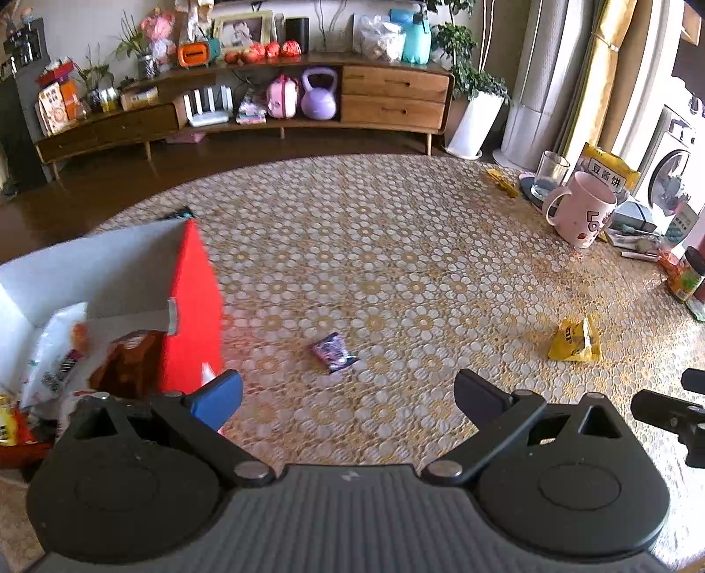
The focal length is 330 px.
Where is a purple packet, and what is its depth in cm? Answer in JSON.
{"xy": [333, 352], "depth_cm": 28.3}
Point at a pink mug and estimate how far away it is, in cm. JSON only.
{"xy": [576, 216], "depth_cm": 39.1}
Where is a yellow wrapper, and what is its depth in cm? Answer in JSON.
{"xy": [573, 342], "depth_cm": 28.0}
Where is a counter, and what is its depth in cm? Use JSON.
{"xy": [396, 247], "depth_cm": 38.9}
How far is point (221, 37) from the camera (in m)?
1.286
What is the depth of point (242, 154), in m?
1.530
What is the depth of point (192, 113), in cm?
145.5
